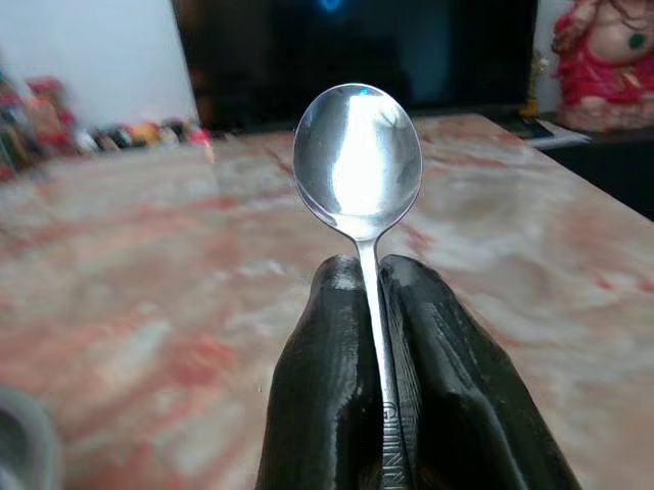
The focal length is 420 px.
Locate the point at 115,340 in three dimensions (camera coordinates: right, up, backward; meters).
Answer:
(-0.136, -0.069, -0.274)

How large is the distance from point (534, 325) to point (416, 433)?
213 millimetres

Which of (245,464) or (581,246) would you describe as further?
(581,246)

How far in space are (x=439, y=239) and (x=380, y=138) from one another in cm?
24.6

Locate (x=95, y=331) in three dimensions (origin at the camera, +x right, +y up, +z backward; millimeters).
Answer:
(-156, -65, -286)

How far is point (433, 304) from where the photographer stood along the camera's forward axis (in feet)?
0.23

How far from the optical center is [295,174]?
12.4cm

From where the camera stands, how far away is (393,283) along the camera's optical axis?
0.08 metres

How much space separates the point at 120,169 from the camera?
0.72m

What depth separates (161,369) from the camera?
245 millimetres

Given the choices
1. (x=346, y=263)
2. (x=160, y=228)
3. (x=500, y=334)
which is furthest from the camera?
(x=160, y=228)

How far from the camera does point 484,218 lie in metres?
0.38

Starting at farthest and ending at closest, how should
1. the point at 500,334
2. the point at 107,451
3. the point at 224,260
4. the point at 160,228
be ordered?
the point at 160,228, the point at 224,260, the point at 500,334, the point at 107,451

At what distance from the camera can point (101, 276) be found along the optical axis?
35.8 centimetres

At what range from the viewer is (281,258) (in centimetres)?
34.9

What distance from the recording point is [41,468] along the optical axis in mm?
143

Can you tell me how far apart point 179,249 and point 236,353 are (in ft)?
0.56

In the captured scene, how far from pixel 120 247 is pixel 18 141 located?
48.76 inches

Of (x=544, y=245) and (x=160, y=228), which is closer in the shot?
(x=544, y=245)

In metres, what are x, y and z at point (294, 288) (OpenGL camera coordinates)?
(-0.020, -0.038, -0.307)

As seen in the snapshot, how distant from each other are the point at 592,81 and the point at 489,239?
1.17 meters

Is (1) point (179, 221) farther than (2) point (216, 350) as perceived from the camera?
Yes

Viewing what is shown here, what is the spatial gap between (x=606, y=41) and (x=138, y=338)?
143.3 cm
